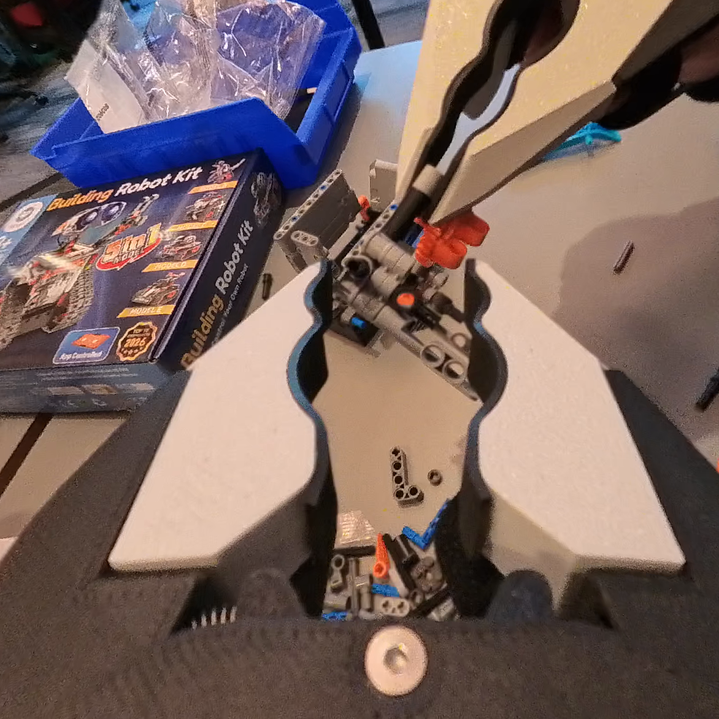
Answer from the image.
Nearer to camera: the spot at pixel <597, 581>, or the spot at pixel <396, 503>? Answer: the spot at pixel <597, 581>
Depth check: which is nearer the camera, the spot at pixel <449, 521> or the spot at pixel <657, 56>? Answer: the spot at pixel <657, 56>
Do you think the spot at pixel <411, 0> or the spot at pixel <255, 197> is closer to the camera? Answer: the spot at pixel <255, 197>
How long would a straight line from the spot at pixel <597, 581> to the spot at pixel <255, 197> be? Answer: 0.423 metres
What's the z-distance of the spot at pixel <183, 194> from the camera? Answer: 0.436 metres
